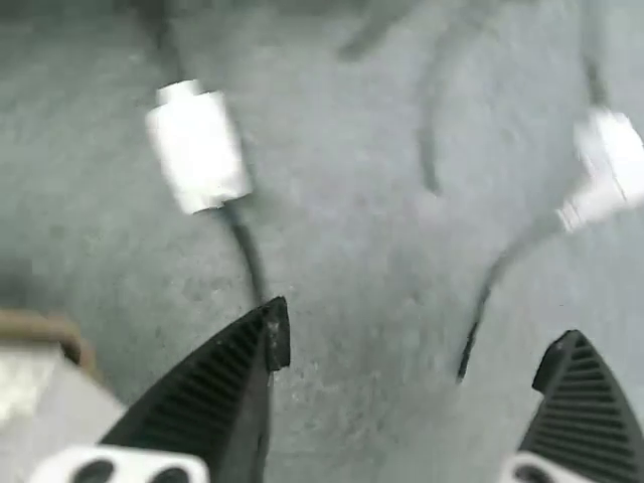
Q1. Which is farther from the spot the photo was taken from, pixel [541, 31] or pixel [290, 31]?
A1. Pixel [541, 31].

Q2. Quick sanity check: pixel [398, 263] more than 13 cm out from the camera? Write 1 for yes and 0 for no.
A2. 1

Q3. Which is more close to camera, pixel [370, 268] or pixel [83, 455]?
A3. Pixel [83, 455].

Q4. Relative to the camera, is pixel [318, 315] nearer than pixel [623, 212]? Write 1 for yes and 0 for no.
A4. 1

Q5. How far is pixel [541, 31] located from pixel [623, 212] (centimetres)?
A5. About 14.4 cm.

